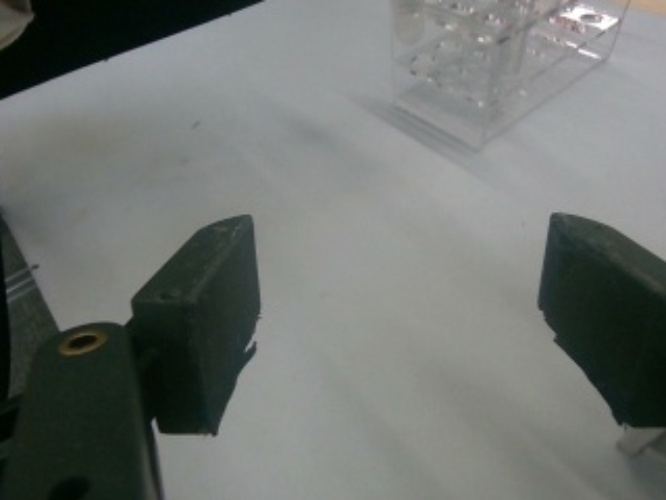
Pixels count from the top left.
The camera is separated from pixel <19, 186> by 30.6 cm.
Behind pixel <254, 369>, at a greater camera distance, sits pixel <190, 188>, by 8.5 cm.
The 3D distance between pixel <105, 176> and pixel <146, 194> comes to 4.0 cm.
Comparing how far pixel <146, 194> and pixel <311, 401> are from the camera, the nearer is pixel <311, 401>.
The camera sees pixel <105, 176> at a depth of 30.3 cm.
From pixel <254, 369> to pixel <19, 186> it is 21.9 cm.
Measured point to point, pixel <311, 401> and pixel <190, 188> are 16.0 cm apart.
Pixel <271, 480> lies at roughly 17.0 cm from the camera.
